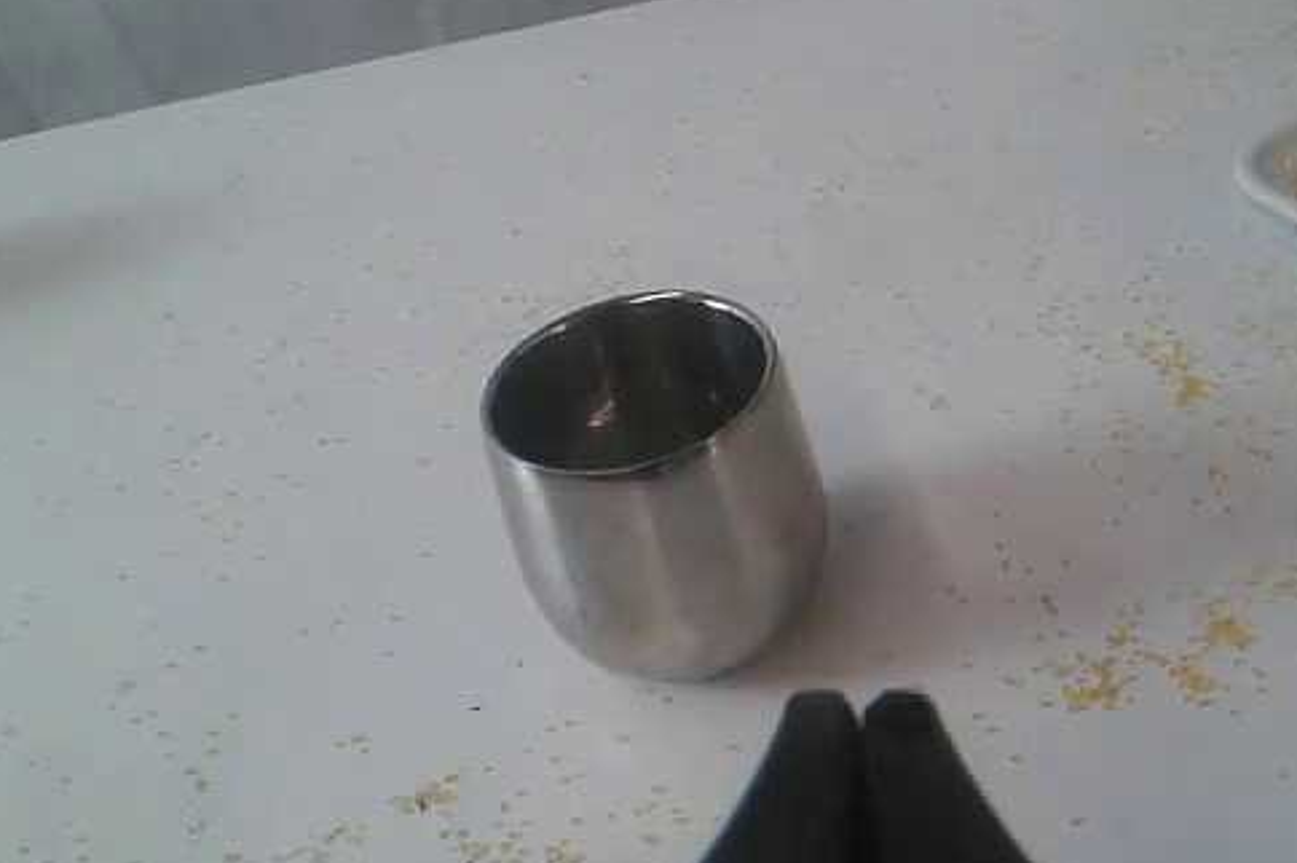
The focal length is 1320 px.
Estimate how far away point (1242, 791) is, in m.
0.28
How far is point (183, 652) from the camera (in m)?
0.35
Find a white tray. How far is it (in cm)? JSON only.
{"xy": [1268, 172], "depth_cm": 46.4}
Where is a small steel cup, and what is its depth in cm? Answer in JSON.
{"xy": [657, 475], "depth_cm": 26.8}
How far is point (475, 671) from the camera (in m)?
0.33
